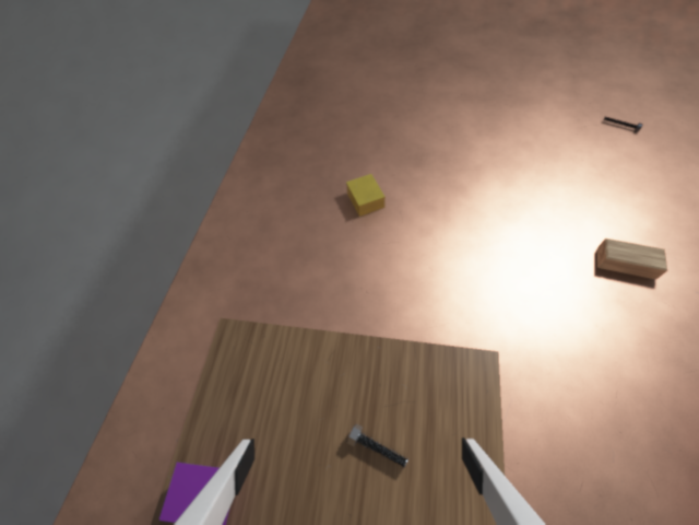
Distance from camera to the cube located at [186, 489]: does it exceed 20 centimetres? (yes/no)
Yes
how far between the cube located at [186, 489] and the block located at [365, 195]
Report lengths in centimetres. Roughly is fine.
~28 centimetres
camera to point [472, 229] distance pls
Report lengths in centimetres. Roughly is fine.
~38 centimetres
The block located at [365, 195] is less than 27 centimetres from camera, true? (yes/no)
No
